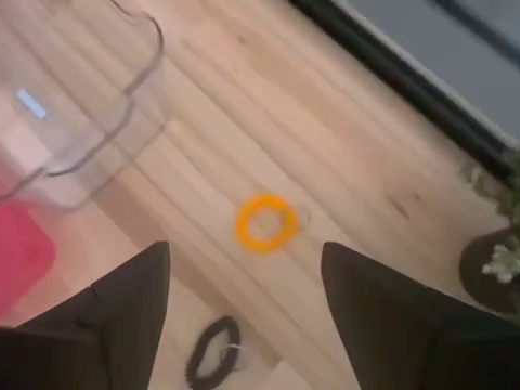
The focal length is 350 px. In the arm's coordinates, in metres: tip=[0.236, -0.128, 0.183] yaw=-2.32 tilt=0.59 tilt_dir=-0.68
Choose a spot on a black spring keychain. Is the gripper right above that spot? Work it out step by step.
Black spring keychain: pixel (230, 326)
Where the gripper would land: (238, 270)
Error right in the image ≈ -0.007 m
Error up in the image ≈ -0.046 m
Image right, in the arm's axes = (cos(yaw), sin(yaw)) = (cos(-2.32), sin(-2.32)) = (-0.681, -0.732)
Image up, in the arm's axes = (-sin(yaw), cos(yaw)) = (0.732, -0.681)
Move = error right × image right + error up × image up = -0.007 × (-0.681, -0.732) + (-0.046) × (0.732, -0.681) = (-0.029, 0.036) m
Target = tip + move = (0.236, -0.128) + (-0.029, 0.036) = (0.207, -0.092) m
Length of the move = √((-0.029)² + 0.036²) = 0.046 m
Lined up (within 0.02 m)? 0.046 ≥ 0.02, so no
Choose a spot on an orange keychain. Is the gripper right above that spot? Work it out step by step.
Orange keychain: pixel (268, 202)
Where the gripper would land: (238, 270)
Error right in the image ≈ 0.028 m
Error up in the image ≈ 0.061 m
Image right, in the arm's axes = (cos(yaw), sin(yaw)) = (cos(-2.32), sin(-2.32)) = (-0.681, -0.732)
Image up, in the arm's axes = (-sin(yaw), cos(yaw)) = (0.732, -0.681)
Move = error right × image right + error up × image up = 0.028 × (-0.681, -0.732) + 0.061 × (0.732, -0.681) = (0.026, -0.062) m
Target = tip + move = (0.236, -0.128) + (0.026, -0.062) = (0.262, -0.190) m
Length of the move = √(0.026² + (-0.062)²) = 0.067 m
Lined up (within 0.02 m)? 0.067 ≥ 0.02, so no
